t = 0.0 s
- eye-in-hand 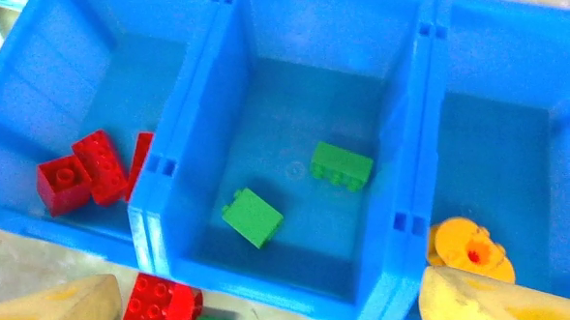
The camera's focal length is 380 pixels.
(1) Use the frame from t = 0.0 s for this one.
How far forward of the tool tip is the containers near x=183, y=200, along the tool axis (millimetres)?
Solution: 149 millimeters
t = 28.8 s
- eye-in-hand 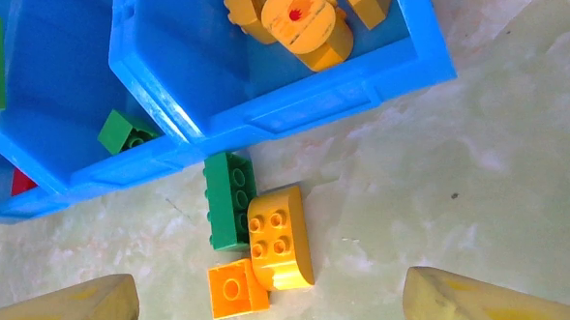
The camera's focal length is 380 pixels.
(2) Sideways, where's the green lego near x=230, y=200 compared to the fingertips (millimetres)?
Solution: Left 23 millimeters
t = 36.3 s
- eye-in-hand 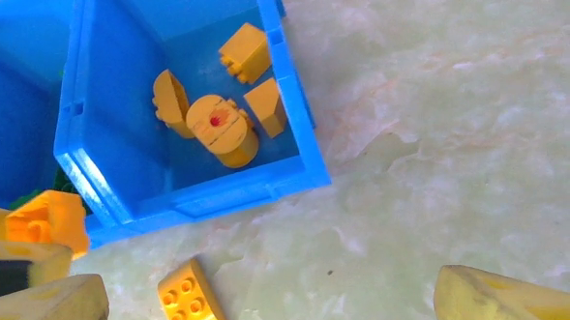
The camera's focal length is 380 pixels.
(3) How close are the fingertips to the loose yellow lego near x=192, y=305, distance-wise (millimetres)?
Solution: 196 millimeters
